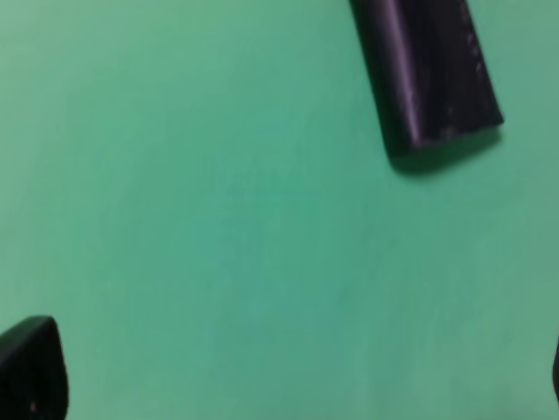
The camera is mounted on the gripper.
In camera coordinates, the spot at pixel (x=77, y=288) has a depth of 35.8 cm.
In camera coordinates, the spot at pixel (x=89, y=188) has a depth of 37.2 cm.
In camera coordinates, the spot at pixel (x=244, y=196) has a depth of 37.6 cm.
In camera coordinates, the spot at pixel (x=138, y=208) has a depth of 37.1 cm.
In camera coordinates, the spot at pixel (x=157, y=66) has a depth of 39.2 cm.
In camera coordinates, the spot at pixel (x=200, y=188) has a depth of 37.6 cm.
